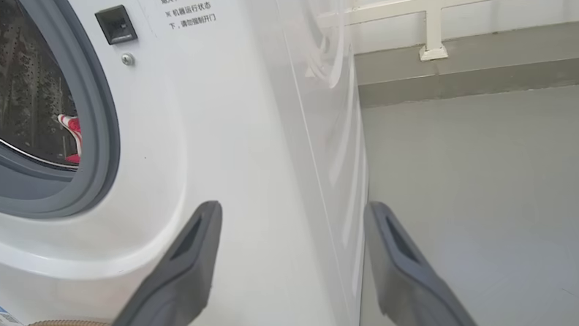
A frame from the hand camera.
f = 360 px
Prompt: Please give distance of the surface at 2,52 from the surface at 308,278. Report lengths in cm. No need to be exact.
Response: 57 cm.

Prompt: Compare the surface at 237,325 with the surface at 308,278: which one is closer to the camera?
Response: The surface at 308,278.

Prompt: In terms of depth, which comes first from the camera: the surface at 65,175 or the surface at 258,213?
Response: The surface at 258,213.

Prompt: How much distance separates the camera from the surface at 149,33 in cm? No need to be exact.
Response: 21 cm.

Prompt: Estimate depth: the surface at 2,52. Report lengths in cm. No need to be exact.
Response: 52 cm.

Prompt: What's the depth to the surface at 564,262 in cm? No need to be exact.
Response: 49 cm.

